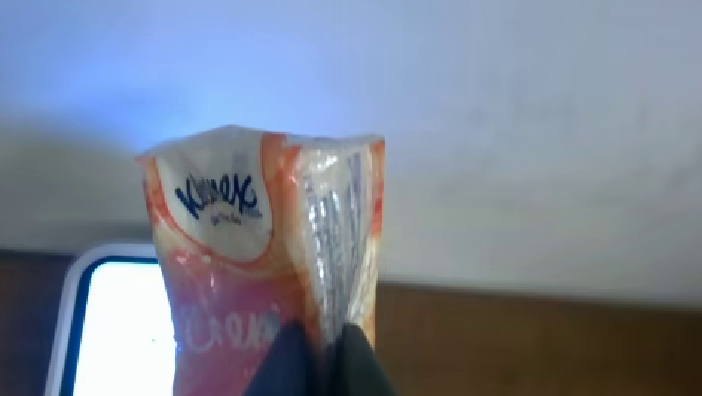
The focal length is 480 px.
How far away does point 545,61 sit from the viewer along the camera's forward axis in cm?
23.4

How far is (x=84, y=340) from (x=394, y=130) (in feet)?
0.637

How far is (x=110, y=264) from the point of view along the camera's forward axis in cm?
25.1

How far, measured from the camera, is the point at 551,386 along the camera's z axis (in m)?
0.385

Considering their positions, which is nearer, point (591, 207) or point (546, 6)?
point (546, 6)

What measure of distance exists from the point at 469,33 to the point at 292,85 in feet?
0.283

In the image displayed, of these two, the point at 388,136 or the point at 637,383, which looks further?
the point at 637,383

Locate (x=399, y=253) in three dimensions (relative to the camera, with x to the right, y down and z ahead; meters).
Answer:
(0.037, 0.043, 0.379)

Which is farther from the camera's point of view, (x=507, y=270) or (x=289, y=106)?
(x=507, y=270)

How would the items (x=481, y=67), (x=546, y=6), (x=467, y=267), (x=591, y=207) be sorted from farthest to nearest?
(x=467, y=267) > (x=591, y=207) > (x=481, y=67) > (x=546, y=6)

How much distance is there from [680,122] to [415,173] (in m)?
0.147

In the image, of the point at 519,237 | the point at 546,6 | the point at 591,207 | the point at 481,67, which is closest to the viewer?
the point at 546,6

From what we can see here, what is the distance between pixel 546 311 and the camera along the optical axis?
0.425 meters

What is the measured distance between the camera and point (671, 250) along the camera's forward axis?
0.400 m

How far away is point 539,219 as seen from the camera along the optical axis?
350 millimetres

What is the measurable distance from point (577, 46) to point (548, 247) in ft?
0.644

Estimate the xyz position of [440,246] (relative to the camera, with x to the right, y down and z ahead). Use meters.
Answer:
(0.067, 0.036, 0.373)

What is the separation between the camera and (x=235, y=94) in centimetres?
23.6

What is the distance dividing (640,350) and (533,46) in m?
0.325

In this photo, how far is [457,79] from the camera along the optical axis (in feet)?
0.786

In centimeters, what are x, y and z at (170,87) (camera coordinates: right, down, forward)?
(-8.9, -5.5, 23.0)

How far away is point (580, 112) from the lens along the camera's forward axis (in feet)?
0.864

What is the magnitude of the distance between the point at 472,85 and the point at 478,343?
0.740ft
